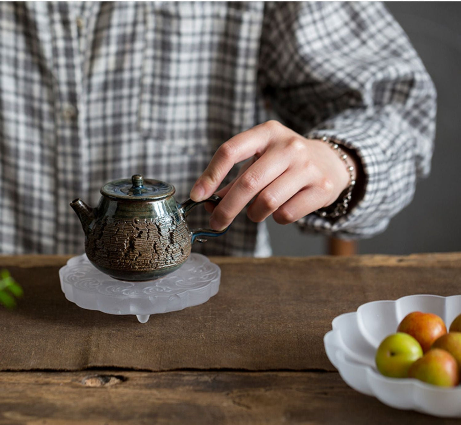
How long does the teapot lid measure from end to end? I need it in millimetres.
58mm
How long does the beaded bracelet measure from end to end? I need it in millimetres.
70mm
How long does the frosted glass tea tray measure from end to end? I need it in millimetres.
125mm
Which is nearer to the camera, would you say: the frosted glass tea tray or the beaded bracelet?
The frosted glass tea tray
